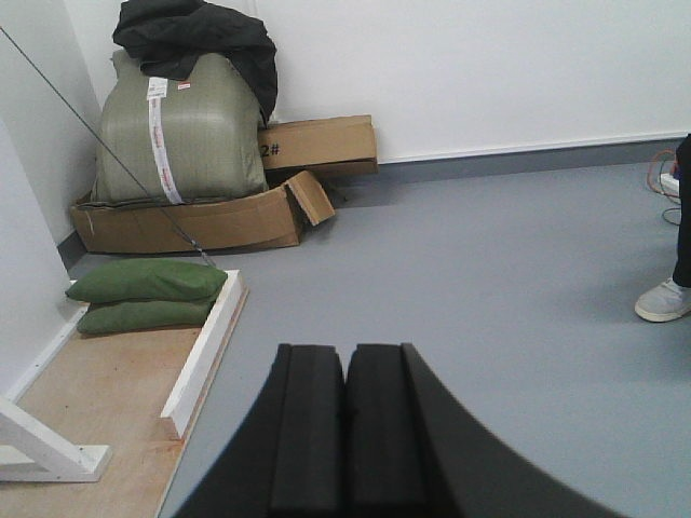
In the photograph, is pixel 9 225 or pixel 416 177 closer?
pixel 9 225

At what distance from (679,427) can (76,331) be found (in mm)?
1695

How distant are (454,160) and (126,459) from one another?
1808 mm

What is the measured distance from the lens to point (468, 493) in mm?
76

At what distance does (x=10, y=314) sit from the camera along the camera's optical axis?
150.7 centimetres

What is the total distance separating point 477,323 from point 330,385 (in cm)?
151.4

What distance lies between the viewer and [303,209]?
2.034m

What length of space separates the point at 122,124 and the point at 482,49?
1448 millimetres

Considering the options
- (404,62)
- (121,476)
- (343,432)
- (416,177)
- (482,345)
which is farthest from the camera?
(416,177)

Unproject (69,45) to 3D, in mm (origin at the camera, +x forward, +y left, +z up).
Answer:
(2286, 1174, 841)

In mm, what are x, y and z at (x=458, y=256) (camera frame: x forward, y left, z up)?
(1902, -401, -48)

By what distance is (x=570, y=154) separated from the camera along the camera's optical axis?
7.893ft

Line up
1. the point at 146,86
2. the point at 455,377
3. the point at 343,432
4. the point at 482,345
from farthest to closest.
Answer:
the point at 146,86 > the point at 482,345 > the point at 455,377 > the point at 343,432

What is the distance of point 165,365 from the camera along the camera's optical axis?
153.8 centimetres

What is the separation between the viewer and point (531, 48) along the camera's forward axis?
2.205m

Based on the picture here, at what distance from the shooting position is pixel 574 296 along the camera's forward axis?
161.7 centimetres

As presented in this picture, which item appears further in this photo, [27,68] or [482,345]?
[27,68]

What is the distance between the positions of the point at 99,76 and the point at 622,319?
2302 millimetres

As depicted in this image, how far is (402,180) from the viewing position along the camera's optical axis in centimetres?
253.3

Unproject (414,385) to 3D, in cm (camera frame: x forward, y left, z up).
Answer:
(10.9, -1.4, -2.9)

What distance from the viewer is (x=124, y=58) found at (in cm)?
215.5

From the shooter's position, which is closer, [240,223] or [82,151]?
[240,223]

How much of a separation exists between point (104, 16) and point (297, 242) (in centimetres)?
129.2
